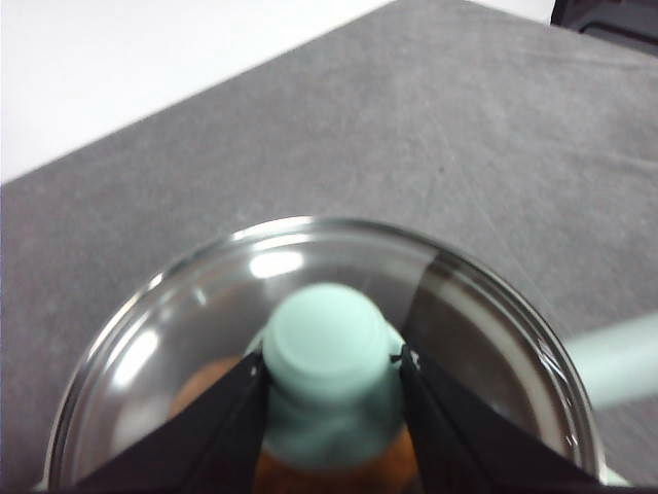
Tell me the distance between the camera and pixel (611, 162). Report lengths in centimetres. 45.4 centimeters
Tell me the distance between the camera and pixel (352, 368). Report lengths in centimetres. 10.4 centimeters
Tell me the distance between the camera and pixel (617, 380). Report lengths in centimetres. 17.8 centimeters
